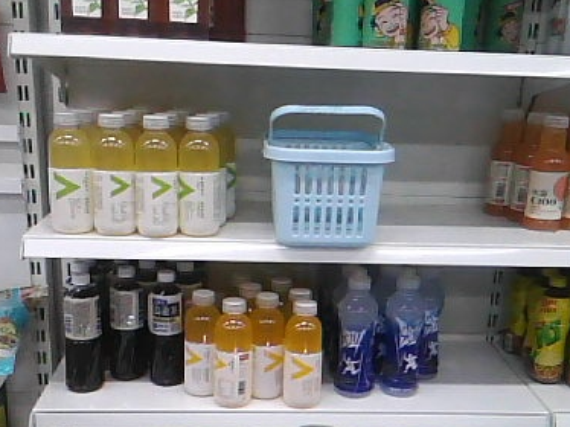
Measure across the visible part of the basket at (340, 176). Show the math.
Actual size ≈ 16.9 cm
Edges: (270, 176), (383, 176)
Size in pixels = 383 − 270 = 113 px
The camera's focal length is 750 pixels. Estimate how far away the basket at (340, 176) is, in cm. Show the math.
Depth = focal length × actual size / size in pixels = 750 × 16.9 / 113 = 112.2 cm
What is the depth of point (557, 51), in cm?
137.6
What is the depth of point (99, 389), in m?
1.327
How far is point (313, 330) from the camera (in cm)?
125.2
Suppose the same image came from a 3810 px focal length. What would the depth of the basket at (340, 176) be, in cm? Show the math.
Depth = focal length × actual size / size in pixels = 3810 × 16.9 / 113 = 569.8 cm
